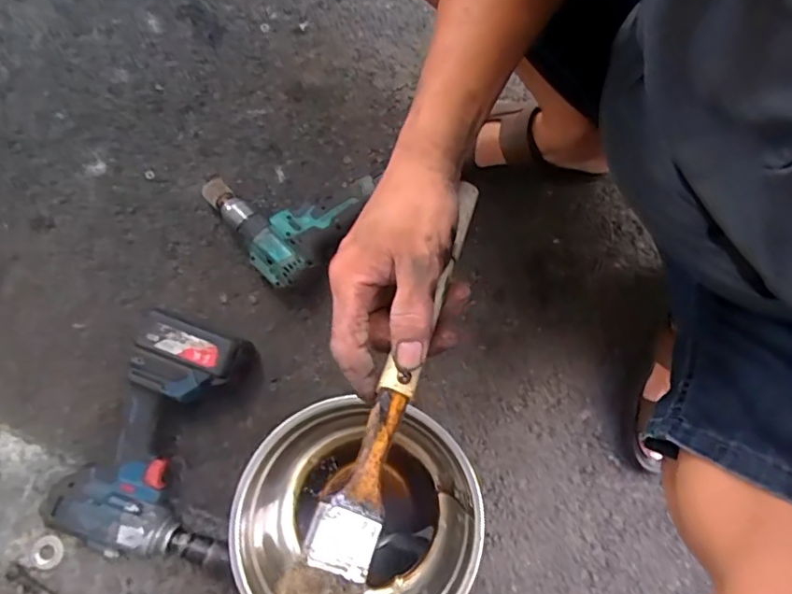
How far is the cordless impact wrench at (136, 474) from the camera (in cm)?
62.2
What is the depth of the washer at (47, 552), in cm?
62.2
